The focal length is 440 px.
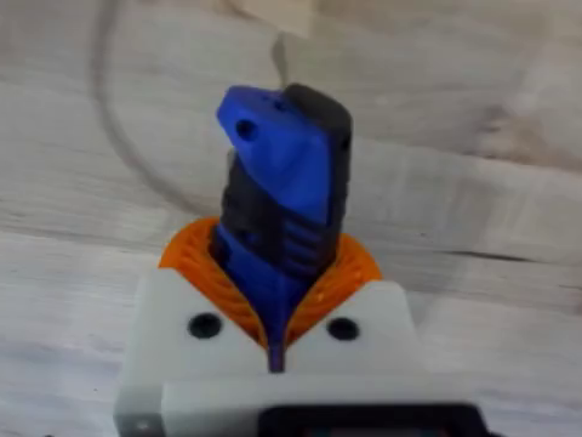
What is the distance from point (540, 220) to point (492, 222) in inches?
1.05

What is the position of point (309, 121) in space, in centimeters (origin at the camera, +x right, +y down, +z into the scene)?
(0.7, -3.5, 15.9)

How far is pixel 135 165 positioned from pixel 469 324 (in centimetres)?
23.5

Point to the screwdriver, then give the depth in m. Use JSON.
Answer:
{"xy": [283, 171], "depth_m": 0.163}

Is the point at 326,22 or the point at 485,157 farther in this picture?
the point at 485,157

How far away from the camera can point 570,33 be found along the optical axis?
209mm

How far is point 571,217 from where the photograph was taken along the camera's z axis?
0.861 feet

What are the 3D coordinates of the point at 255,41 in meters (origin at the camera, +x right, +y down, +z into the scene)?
(-0.017, -0.083, 0.206)

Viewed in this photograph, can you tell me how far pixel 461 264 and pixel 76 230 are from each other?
232mm

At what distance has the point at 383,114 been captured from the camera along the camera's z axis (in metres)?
0.227

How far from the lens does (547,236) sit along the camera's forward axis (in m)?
0.268

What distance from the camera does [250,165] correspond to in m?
0.163

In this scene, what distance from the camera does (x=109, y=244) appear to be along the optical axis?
0.263 m

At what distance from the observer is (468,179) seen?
0.812 ft

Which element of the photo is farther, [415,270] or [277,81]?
[415,270]

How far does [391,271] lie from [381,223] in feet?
0.116

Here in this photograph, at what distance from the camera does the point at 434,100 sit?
0.735 ft

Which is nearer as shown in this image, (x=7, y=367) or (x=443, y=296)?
(x=443, y=296)
